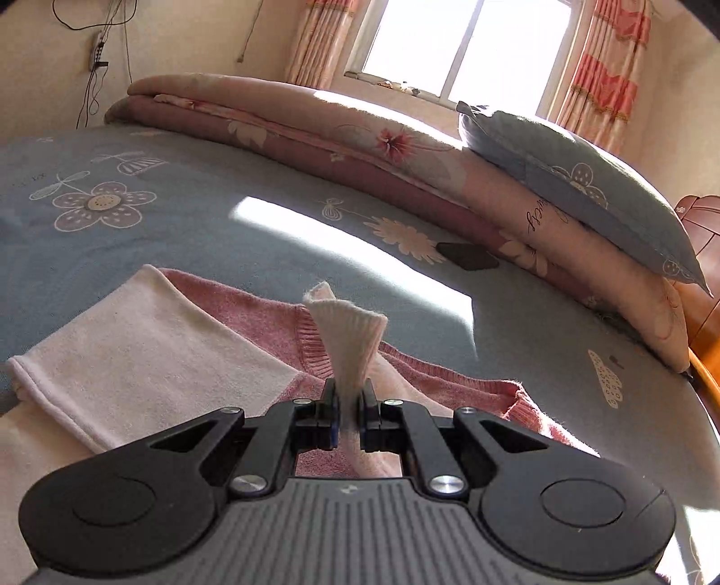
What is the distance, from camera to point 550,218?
1.879 feet

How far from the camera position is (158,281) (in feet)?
0.784

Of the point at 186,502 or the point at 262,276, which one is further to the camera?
the point at 262,276

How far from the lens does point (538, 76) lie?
1.594 meters

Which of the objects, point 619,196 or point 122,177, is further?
point 619,196

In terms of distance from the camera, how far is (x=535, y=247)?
621mm

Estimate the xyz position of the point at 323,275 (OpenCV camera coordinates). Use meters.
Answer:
(-0.028, -0.037, 0.360)

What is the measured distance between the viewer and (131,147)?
57.3 centimetres

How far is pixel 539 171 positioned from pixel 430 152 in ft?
0.746

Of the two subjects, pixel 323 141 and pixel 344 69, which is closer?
pixel 323 141

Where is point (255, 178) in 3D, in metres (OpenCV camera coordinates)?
(-0.177, -0.246, 0.579)

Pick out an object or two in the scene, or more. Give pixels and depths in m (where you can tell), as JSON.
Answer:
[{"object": "white ribbed sleeve cuff", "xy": [349, 342], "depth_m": 0.121}, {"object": "pink collar", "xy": [315, 342]}]

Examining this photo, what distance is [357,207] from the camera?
0.605m

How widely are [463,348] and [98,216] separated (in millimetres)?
453

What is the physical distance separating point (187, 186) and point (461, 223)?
0.535 meters

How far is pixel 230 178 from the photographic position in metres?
0.547

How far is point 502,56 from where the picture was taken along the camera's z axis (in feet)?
5.357

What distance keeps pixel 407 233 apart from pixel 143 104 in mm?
962
